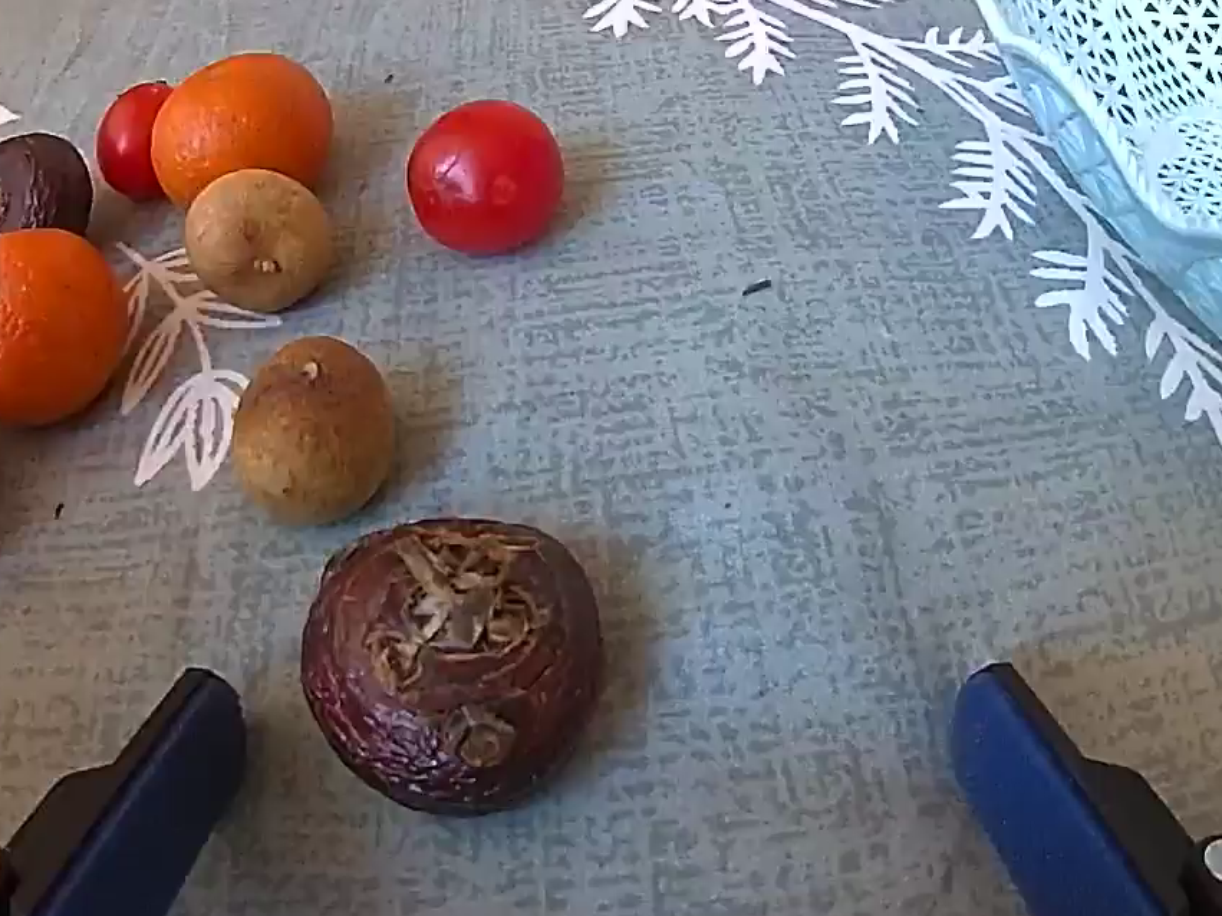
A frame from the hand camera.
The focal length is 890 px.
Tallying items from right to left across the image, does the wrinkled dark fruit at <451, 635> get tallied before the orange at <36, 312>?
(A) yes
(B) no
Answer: (A)
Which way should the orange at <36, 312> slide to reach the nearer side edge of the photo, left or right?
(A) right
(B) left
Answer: (B)
